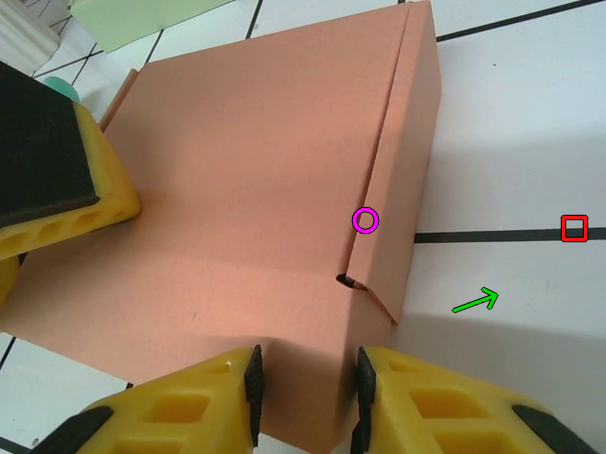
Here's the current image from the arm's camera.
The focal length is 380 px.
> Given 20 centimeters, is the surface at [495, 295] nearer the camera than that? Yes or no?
Yes.
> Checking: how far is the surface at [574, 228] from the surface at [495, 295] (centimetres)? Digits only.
3.1
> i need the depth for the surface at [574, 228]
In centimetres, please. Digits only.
11.2
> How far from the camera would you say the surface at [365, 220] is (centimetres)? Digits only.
9.9
